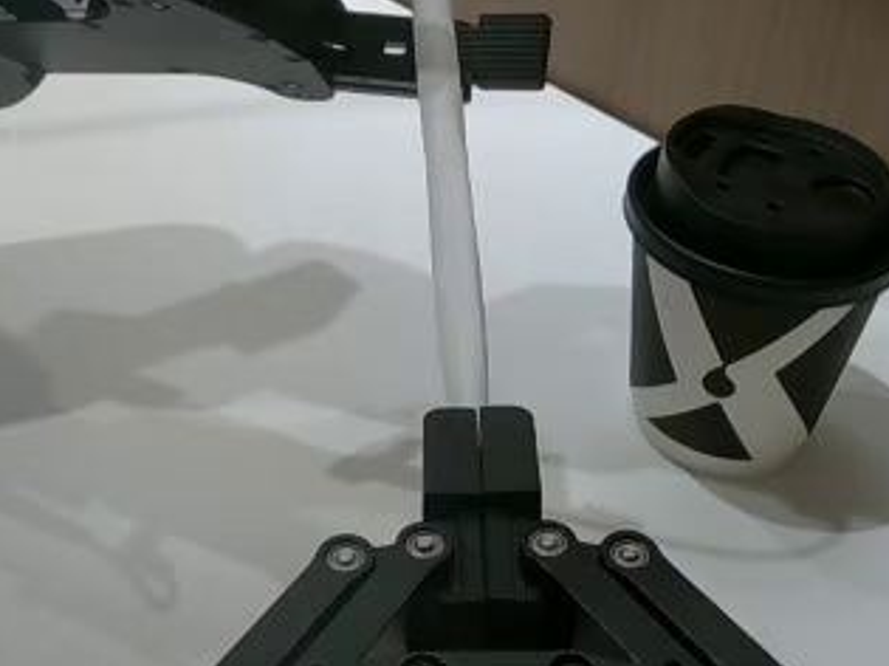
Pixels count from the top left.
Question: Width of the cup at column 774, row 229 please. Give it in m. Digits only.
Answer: 0.080

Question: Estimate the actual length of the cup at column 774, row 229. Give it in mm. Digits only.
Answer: 122

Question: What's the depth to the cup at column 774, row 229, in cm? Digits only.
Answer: 32.2

